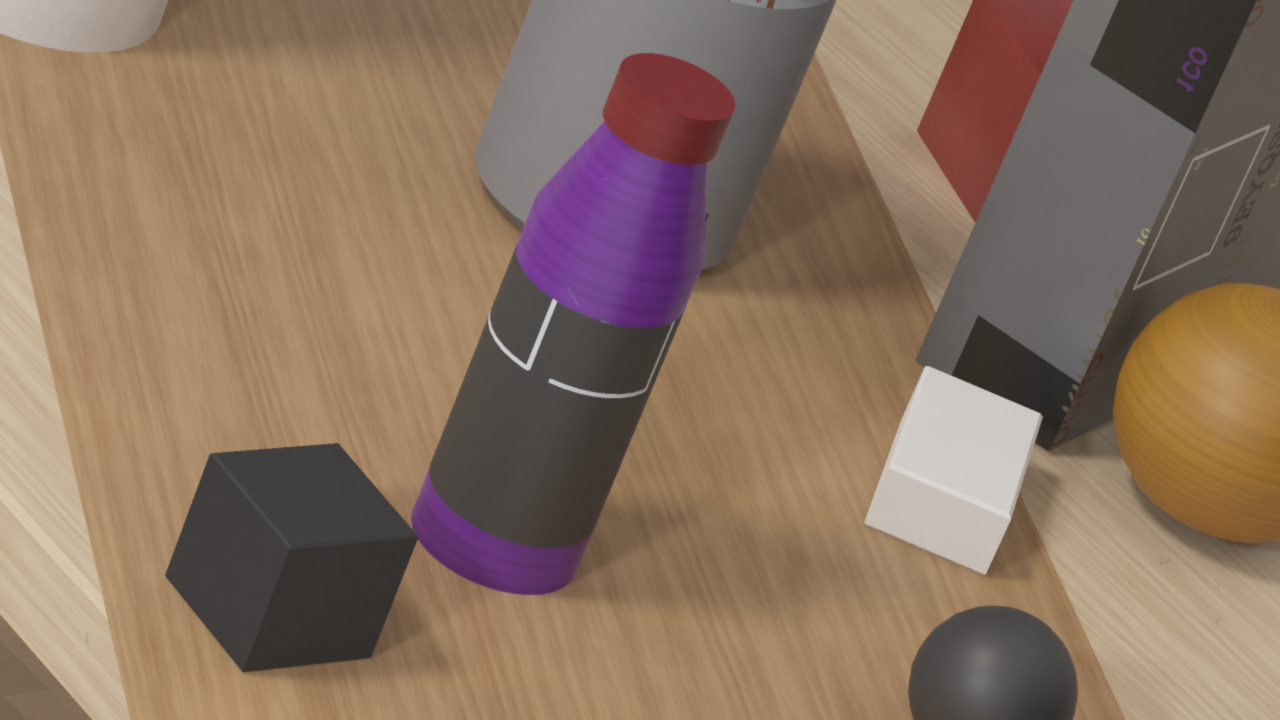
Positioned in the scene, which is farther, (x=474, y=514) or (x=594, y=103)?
(x=594, y=103)

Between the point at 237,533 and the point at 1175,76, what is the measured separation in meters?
0.324

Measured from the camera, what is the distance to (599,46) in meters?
1.502

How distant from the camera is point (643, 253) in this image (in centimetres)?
133.0

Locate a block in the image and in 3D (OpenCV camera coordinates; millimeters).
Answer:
(954, 470), at (85, 30, 1467)

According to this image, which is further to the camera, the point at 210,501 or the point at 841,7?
the point at 841,7

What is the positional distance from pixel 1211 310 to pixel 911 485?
0.108m

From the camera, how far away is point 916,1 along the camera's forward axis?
69.35 inches

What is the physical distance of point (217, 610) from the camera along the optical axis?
1.313m

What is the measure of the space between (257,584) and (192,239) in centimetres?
19.5

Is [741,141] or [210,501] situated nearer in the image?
[210,501]

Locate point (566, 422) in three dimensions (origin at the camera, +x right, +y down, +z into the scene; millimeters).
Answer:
(-18, 15, 1352)

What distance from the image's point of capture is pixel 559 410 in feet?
4.429

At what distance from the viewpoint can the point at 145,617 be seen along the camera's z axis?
1313 millimetres

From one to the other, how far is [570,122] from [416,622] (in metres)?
0.211

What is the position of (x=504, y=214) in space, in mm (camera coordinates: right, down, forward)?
(-38, -41, 1544)

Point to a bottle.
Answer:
(576,336)

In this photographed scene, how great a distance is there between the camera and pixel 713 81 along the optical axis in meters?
1.338

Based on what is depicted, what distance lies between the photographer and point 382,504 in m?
1.318
